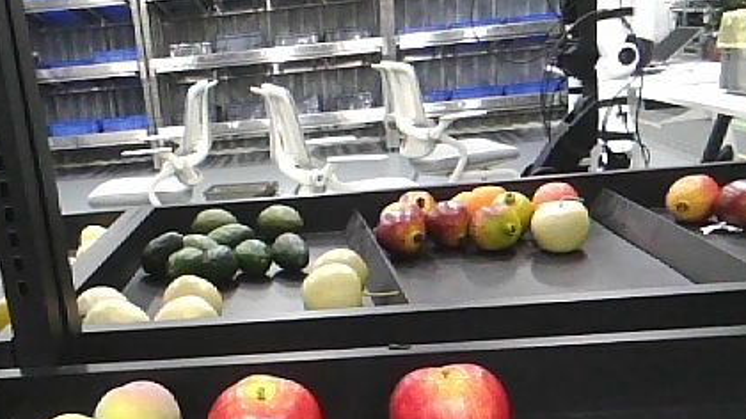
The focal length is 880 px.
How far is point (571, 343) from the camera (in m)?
0.802
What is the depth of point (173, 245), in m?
1.385
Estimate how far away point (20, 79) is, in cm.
82.9
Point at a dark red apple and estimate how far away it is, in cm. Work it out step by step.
Position in the image: (745, 201)
Edges: (742, 180), (742, 226)
Apparent size = 226 - 180 = 46 px
Actual size: about 7.1 cm
Depth = focal length * actual size / apparent size = 880 * 7.1 / 46 = 135.8 cm
